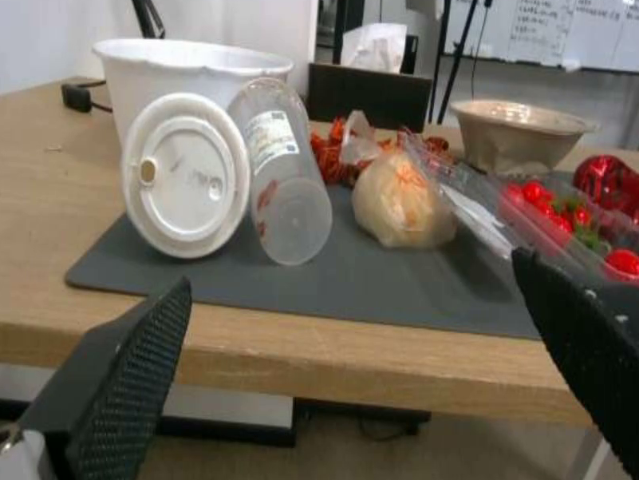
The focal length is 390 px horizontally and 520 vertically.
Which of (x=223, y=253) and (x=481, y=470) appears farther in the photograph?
(x=481, y=470)

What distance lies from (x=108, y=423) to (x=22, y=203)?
0.327m

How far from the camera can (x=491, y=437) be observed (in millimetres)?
1182

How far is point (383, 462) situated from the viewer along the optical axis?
106.8cm

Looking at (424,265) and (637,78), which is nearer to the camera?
(424,265)

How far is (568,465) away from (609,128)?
2.441 meters

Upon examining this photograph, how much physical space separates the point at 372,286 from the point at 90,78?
0.738m

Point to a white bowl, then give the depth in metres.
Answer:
(189, 78), 0.354 metres

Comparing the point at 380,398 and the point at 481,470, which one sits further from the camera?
the point at 481,470

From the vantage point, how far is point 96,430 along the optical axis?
71 millimetres

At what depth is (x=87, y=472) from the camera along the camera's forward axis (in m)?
0.068

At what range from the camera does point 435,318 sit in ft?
0.829

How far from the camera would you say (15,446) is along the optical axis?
0.202 ft

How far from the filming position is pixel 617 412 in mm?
77

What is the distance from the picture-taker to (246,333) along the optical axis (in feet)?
0.727

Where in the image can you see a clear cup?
[289, 177]

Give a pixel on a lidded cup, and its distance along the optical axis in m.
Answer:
(185, 176), 0.254 m

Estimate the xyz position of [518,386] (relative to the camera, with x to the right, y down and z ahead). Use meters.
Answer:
(0.110, 0.061, 0.214)

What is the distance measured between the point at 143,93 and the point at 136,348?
32.8 cm

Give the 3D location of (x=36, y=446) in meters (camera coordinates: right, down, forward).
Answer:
(-0.047, 0.026, 0.063)
